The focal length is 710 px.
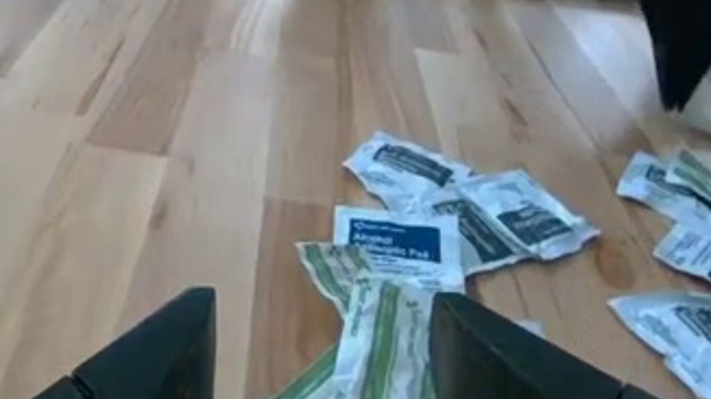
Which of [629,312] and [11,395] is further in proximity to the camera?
[629,312]

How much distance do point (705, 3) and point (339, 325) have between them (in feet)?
0.971

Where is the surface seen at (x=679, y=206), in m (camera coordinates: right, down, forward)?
(0.159, 0.004, 0.373)

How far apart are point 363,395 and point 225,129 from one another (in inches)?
6.63

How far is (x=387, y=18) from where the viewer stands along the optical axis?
513 millimetres

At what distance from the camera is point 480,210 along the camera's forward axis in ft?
1.071

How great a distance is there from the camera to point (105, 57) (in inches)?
14.89

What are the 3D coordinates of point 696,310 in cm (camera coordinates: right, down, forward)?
(13.7, 4.5, 30.3)

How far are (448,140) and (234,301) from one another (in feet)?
0.574

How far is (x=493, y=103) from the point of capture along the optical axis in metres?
0.433

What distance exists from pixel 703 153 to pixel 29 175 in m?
0.370

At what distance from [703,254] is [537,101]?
14.5cm

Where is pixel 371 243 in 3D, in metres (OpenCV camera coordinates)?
(0.006, 0.018, 0.289)

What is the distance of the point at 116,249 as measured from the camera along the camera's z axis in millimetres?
255

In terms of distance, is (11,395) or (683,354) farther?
(683,354)

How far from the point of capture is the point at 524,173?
36.6cm

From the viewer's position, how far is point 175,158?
0.313 m

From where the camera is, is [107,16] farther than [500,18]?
No

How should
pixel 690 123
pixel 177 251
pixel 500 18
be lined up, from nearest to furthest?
pixel 177 251
pixel 690 123
pixel 500 18

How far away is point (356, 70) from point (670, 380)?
0.804 ft

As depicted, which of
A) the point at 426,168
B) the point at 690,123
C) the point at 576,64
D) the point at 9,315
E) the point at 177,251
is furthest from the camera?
the point at 576,64

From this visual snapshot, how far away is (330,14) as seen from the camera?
49.9 centimetres

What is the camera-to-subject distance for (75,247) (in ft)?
0.824
